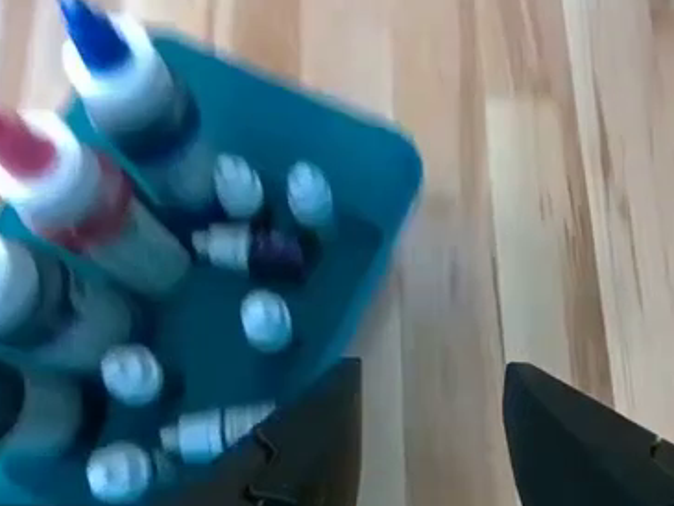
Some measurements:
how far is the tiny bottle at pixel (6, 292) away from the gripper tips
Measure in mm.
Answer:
130mm
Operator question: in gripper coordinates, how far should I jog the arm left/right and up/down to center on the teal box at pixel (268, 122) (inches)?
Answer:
Left 2.2in, up 1.5in
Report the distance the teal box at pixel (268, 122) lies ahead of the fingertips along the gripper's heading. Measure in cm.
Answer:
13.7cm
